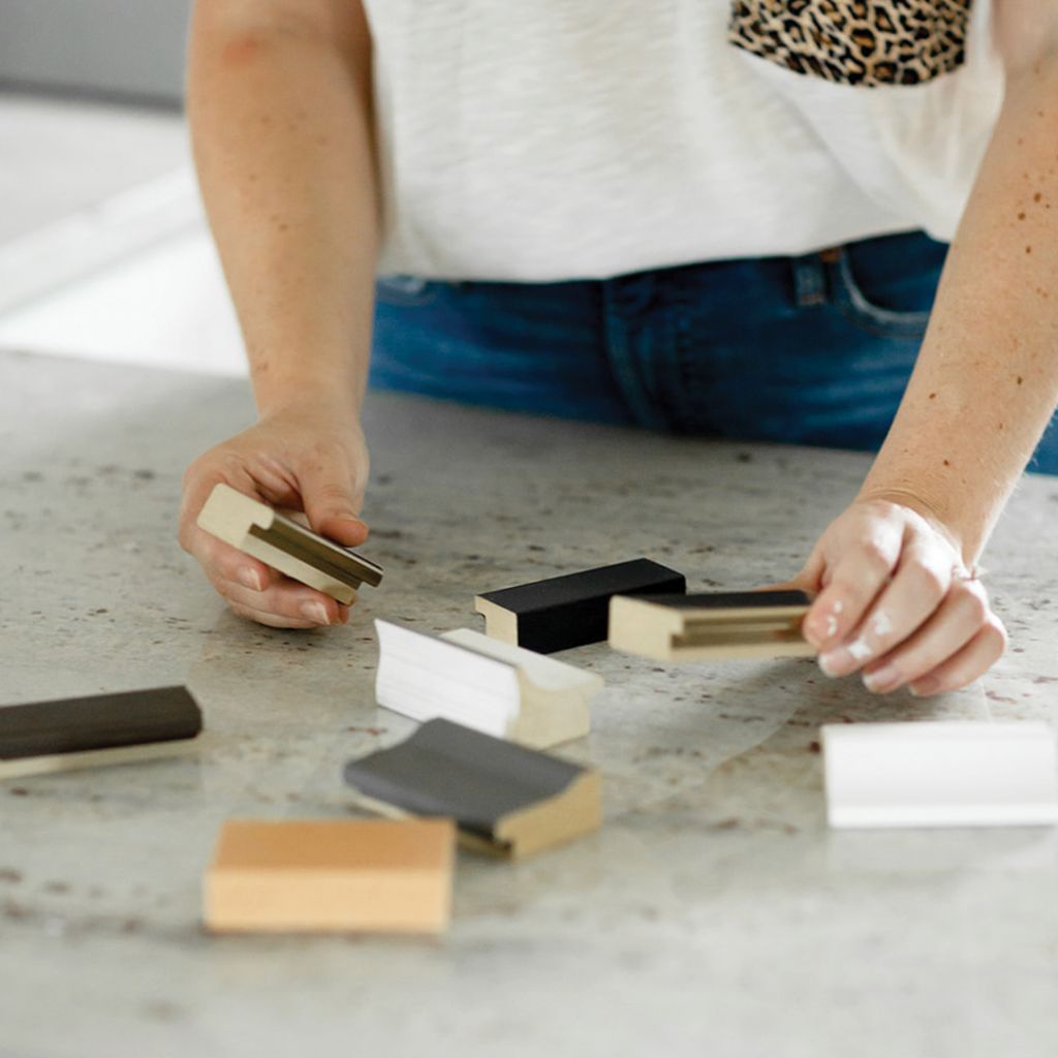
Give me the width of the black molding sample near (573,603), please.
31 mm

How long is the molding sample near (480,789), measured along its longest visible side?
98 mm

Please estimate the real-world length of the black molding sample near (573,603), taking its longest visible dimension.
90 mm

What's nearer the camera in this picture, the molding sample near (480,789) or the black molding sample near (573,603)?
the molding sample

